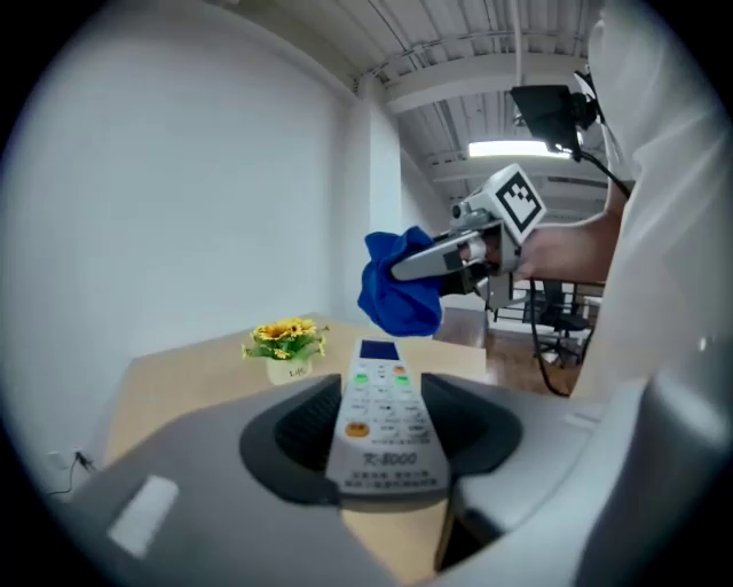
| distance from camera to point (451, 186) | 110.6 inches |
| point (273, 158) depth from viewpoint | 27.4 inches |
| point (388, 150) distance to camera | 44.4 inches |
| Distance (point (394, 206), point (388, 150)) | 18.4 inches |
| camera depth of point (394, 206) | 48.8 inches |
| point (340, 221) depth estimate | 44.0 inches |
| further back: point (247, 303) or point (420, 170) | point (420, 170) |
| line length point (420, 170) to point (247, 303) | 97.2 inches |
